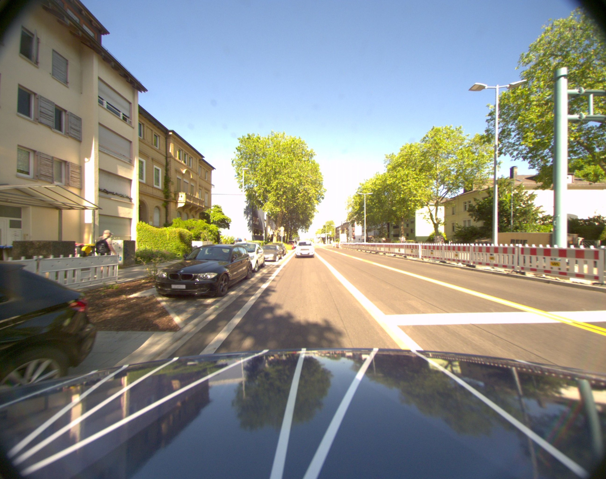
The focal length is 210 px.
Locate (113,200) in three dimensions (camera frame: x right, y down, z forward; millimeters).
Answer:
(-12487, -2676, 13920)

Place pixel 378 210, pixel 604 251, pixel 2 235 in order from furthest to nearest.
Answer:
pixel 378 210 → pixel 604 251 → pixel 2 235

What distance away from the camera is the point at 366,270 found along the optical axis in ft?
38.7

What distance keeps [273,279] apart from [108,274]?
5597mm

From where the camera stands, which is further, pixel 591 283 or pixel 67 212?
pixel 67 212

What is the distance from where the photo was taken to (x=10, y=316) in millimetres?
1855

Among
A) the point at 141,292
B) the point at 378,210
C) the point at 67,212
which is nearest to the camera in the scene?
the point at 141,292

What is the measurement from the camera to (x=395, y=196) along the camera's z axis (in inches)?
1303

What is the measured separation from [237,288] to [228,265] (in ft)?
4.00

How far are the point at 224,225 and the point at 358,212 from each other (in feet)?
133

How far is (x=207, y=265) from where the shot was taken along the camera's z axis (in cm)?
626

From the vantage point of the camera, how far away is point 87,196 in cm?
1250

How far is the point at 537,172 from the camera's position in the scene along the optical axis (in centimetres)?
1758

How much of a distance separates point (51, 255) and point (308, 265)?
11.9 metres

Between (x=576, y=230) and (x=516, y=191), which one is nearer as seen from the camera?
(x=576, y=230)

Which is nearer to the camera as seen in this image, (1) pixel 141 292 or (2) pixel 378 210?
(1) pixel 141 292

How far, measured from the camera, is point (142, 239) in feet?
51.0

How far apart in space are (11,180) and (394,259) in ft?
73.5

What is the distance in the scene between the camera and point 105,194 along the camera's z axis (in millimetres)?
13451

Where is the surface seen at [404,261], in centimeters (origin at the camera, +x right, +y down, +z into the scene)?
(739, 145, 1562)

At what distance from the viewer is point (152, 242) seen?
15.6 m

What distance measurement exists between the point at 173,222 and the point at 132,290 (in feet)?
50.4

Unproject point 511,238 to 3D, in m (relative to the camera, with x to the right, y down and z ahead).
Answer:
(17.12, -0.25, 17.57)
